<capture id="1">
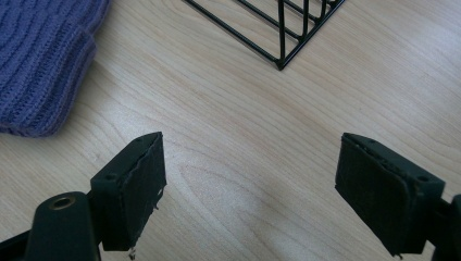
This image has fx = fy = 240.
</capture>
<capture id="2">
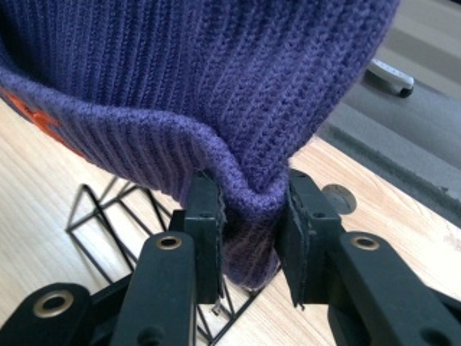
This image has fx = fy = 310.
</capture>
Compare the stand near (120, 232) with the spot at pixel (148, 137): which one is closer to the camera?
spot at pixel (148, 137)

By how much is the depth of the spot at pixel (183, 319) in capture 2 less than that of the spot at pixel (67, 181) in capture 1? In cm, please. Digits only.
7.3

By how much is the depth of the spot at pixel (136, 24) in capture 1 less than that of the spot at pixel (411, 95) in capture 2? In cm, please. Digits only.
152.3

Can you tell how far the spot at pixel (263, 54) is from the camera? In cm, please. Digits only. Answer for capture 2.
7.6

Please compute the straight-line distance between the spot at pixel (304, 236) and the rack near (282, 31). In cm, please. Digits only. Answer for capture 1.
13.7

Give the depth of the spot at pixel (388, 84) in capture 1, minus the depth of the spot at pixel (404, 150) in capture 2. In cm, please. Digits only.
-122.0

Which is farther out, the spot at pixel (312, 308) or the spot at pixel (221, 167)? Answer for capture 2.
spot at pixel (312, 308)

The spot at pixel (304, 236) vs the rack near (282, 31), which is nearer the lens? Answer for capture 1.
spot at pixel (304, 236)

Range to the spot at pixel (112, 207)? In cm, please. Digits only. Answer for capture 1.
6.2

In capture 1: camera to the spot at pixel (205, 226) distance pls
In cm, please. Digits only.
12.2

